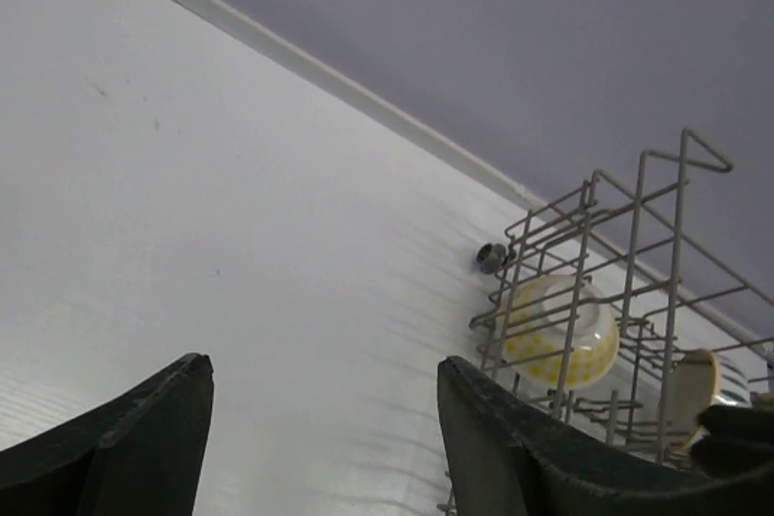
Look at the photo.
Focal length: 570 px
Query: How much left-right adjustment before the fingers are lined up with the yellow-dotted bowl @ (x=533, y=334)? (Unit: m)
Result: Right: 0.174 meters.
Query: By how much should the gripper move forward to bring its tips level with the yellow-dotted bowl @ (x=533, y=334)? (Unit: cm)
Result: ~22.1 centimeters.
